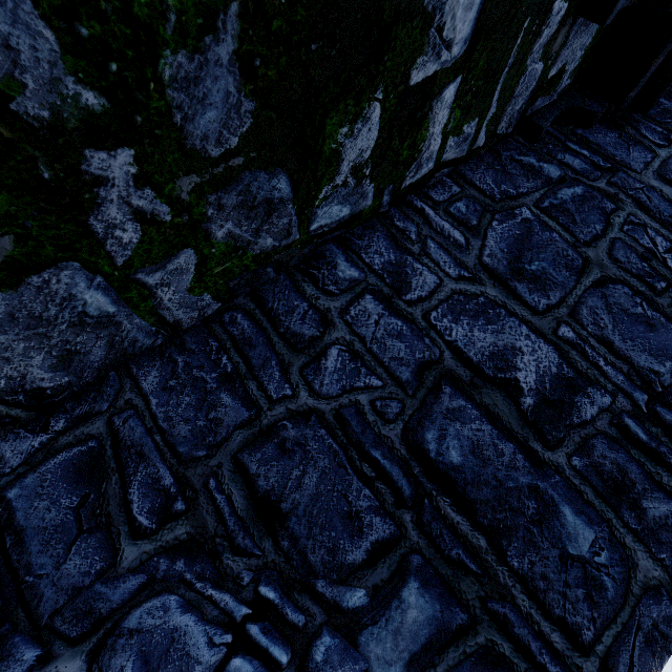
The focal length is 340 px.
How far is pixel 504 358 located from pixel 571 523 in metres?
0.92

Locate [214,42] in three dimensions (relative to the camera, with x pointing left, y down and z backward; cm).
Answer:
(41, -100, -114)

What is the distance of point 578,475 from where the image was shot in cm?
183

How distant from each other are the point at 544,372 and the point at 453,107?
181 cm

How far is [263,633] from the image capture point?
143 cm

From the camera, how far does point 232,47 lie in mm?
1183

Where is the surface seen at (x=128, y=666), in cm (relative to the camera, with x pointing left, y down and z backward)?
(82, 130, -133)

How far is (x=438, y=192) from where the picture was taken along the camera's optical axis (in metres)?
2.74

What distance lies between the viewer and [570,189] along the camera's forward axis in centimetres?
278

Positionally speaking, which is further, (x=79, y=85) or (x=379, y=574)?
(x=379, y=574)

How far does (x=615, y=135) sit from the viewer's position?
10.2ft

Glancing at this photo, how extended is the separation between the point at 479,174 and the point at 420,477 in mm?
2476

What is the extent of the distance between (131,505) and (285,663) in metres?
1.02

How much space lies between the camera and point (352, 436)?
6.20 ft

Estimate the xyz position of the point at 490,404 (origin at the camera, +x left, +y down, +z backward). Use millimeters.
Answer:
(-915, 406, -1984)

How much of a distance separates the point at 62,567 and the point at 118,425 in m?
0.67

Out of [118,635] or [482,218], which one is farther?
[482,218]

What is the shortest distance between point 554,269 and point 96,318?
9.51ft

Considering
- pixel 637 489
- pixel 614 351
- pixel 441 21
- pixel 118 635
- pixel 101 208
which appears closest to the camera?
pixel 101 208

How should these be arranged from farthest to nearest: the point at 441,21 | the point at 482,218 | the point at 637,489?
the point at 482,218 → the point at 637,489 → the point at 441,21

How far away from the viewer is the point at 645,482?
1816 millimetres

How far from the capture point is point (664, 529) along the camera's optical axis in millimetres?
1721

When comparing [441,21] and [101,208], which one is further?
[441,21]
